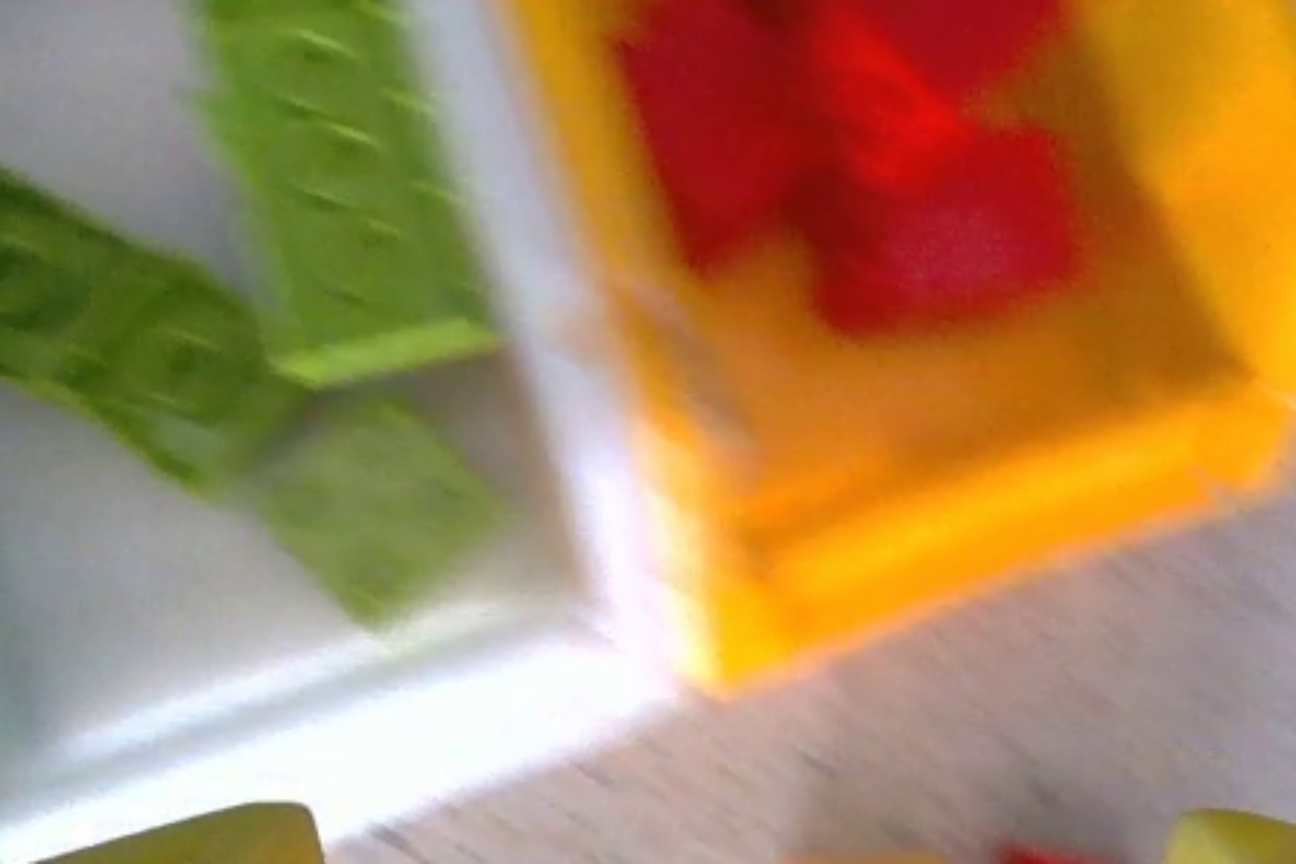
[request] Up or down: where is the lime green lego located at (319, 115) in the image relative to the green brick located at (369, 500)?
[a] down
[b] up
[reply] b
[request] Which way does the green brick located at (369, 500) need to move, left or right, to be horizontally centred in the photo?
[a] left
[b] right
[reply] b
[request] Is the 1.8 centimetres finger gap too small to fit the green brick located at (369, 500)?
[a] Yes
[b] No
[reply] a
